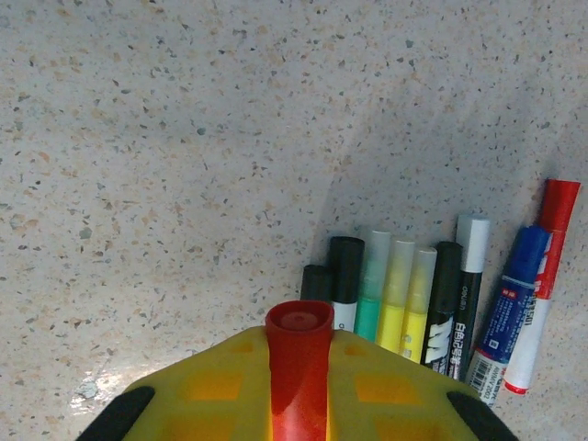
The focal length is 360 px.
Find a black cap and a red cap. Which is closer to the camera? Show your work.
Black cap: pixel (345, 250), depth ≈ 17.2 cm
Red cap: pixel (558, 201), depth ≈ 21.7 cm
Depths: 17.2 < 21.7
Closer: black cap
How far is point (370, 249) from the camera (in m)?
0.179
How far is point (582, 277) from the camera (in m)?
0.257
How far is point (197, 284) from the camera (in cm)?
16.4
